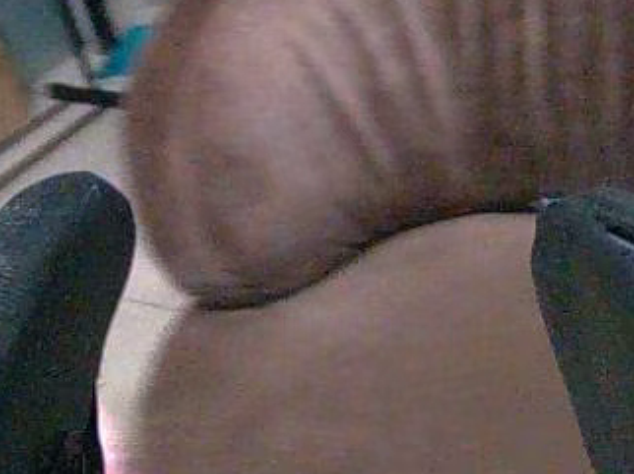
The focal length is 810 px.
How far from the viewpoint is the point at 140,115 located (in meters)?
0.690

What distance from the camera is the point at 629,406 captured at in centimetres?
8.2

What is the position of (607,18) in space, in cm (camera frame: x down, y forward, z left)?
(-18.7, 68.7, -24.8)

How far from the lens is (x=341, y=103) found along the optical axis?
734mm

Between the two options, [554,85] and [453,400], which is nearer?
[453,400]

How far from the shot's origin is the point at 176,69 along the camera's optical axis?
68.4 centimetres

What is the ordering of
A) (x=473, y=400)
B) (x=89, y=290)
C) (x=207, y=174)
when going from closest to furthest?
(x=89, y=290) < (x=473, y=400) < (x=207, y=174)

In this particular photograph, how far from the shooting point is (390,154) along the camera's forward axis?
2.523 ft

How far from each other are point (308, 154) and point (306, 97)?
0.170 ft

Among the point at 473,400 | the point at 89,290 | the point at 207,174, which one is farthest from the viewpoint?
the point at 207,174

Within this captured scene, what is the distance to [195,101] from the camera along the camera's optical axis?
2.224 feet

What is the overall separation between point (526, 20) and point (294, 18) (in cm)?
20.7

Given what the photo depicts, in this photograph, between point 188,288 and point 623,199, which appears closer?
point 623,199

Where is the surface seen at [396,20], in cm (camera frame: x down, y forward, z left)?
(-19.9, 73.0, -7.3)

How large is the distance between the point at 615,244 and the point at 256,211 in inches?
25.03

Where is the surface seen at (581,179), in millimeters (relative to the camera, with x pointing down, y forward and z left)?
(-54, 755, -244)

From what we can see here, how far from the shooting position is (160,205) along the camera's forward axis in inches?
27.44

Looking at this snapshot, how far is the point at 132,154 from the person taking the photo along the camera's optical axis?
0.696 metres

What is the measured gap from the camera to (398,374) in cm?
63.4

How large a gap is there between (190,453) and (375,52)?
38.2 cm

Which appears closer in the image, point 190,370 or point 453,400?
point 453,400

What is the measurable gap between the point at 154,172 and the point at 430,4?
0.962 ft
